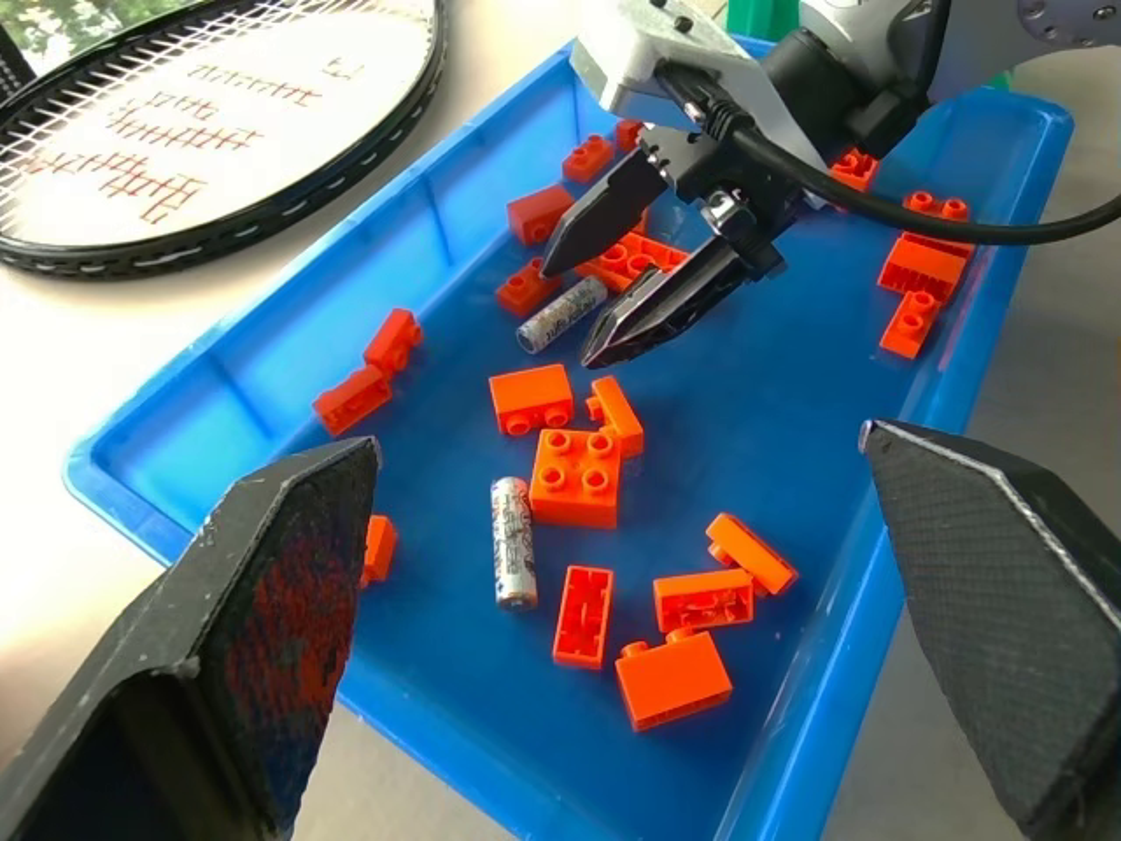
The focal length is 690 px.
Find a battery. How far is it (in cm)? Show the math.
Pixel: (515, 579)
Edge pixels: (508, 477), (517, 610)
Apparent size = √((517 - 508)² + (610 - 477)²) = 133 px
True size ≈ 4.4 cm
Distance from the camera = focal length · true size / apparent size = 690 · 4.4 / 133 = 22.8 cm
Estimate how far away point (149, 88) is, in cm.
43.7
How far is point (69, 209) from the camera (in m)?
0.37
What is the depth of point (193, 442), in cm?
23.0
